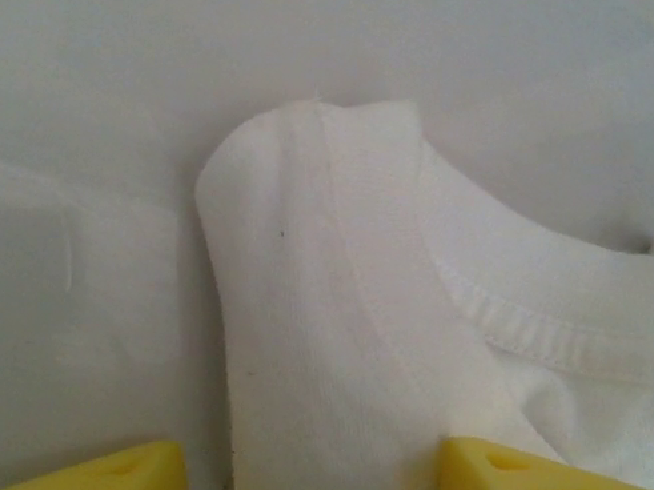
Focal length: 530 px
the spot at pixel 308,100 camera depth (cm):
10.3
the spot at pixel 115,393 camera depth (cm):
8.4
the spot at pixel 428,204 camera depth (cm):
11.8
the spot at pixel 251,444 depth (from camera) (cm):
8.6
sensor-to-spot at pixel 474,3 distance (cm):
13.3
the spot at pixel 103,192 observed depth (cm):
8.4
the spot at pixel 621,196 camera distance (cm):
16.6
